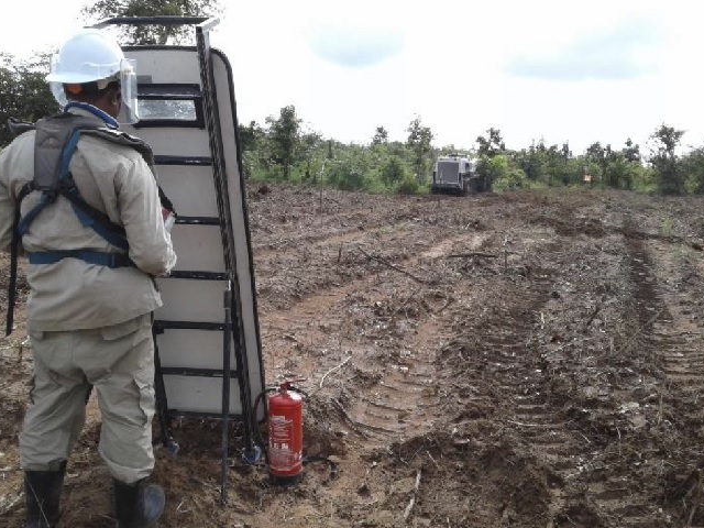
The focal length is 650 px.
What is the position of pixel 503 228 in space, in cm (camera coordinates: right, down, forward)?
(363, -86, 1554)

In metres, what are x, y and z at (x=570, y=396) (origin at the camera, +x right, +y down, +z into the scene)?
(1.74, 1.06, 5.17)

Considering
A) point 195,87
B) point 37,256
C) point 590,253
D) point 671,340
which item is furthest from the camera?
point 590,253

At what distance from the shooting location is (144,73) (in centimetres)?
323

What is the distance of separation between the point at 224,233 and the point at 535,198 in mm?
22195

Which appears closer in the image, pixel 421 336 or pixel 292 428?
pixel 292 428

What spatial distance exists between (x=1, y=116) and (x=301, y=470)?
27249 millimetres

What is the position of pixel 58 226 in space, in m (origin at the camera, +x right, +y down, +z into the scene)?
(-1.21, -0.16, 2.66)

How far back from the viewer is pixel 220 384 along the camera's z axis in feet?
12.7

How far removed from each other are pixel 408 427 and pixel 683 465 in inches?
72.0

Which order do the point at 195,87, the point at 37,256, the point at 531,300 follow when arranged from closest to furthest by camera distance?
the point at 37,256, the point at 195,87, the point at 531,300

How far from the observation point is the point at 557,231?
15.4 m

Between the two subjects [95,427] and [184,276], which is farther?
[95,427]

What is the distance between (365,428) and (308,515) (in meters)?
1.26

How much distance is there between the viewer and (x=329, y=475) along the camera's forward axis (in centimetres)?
406

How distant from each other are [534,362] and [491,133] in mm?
35141

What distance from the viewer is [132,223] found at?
2.67 metres

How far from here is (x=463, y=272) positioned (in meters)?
10.1

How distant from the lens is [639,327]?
23.9 feet

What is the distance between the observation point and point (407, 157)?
34037 millimetres

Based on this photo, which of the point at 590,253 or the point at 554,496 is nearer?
the point at 554,496

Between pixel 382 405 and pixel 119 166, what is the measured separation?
3244mm

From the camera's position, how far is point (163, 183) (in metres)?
3.48
